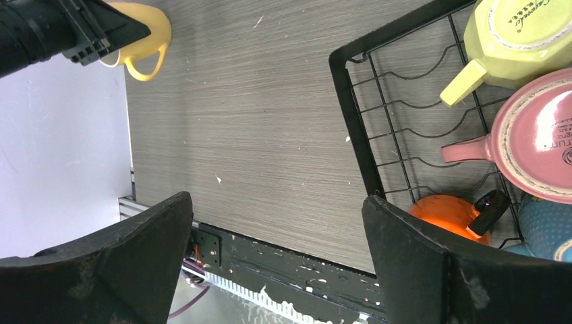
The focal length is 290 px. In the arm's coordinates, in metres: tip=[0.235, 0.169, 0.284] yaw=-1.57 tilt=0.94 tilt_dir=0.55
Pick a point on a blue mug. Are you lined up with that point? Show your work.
Blue mug: pixel (545, 216)
Going straight down, the gripper lands at: (399, 161)
Error right in the image ~ 0.129 m
Error up in the image ~ -0.030 m
Image right, in the arm's axes = (cos(yaw), sin(yaw)) = (cos(-1.57), sin(-1.57)) = (0.001, -1.000)
Image up, in the arm's axes = (-sin(yaw), cos(yaw)) = (1.000, 0.001)
Move = error right * image right + error up * image up = 0.129 * (0.001, -1.000) + (-0.030) * (1.000, 0.001) = (-0.030, -0.129) m
Goal = tip + move = (0.235, 0.169) + (-0.030, -0.129) = (0.205, 0.040) m
Distance to move = sqrt((-0.030)**2 + (-0.129)**2) = 0.132 m
Lined up (within 0.02 m)? 0.132 >= 0.02, so no
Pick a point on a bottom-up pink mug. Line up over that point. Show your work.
Bottom-up pink mug: pixel (527, 144)
Going straight down, the gripper lands at: (399, 161)
Error right in the image ~ 0.109 m
Error up in the image ~ 0.027 m
Image right, in the arm's axes = (cos(yaw), sin(yaw)) = (cos(-1.57), sin(-1.57)) = (0.001, -1.000)
Image up, in the arm's axes = (-sin(yaw), cos(yaw)) = (1.000, 0.001)
Move = error right * image right + error up * image up = 0.109 * (0.001, -1.000) + 0.027 * (1.000, 0.001) = (0.027, -0.109) m
Goal = tip + move = (0.235, 0.169) + (0.027, -0.109) = (0.262, 0.060) m
Distance to move = sqrt(0.027**2 + (-0.109)**2) = 0.112 m
Already lined up (within 0.02 m)? 0.112 >= 0.02, so no
